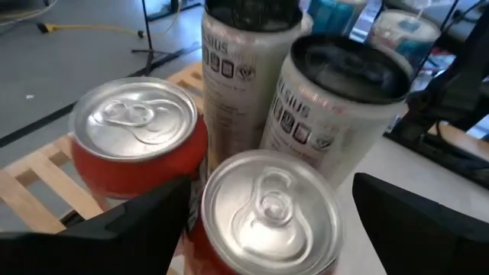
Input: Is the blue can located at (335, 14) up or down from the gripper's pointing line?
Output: You'd move up.
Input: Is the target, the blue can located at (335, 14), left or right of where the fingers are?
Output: Right, no doubt.
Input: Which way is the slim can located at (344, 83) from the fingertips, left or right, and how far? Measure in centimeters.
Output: Looks like 2.9 centimeters right.
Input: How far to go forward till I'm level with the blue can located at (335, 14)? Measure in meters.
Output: Around 0.166 meters to go.
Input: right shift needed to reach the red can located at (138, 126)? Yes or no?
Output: No
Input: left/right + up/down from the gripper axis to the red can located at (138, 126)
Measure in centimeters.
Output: Move 5.8 centimeters left and 2.4 centimeters up.
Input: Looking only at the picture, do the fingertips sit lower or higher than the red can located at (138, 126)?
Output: In the picture, the fingertips appear lower than the red can located at (138, 126).
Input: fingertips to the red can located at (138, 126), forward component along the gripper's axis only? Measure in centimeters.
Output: Something like 0.8 centimeters.
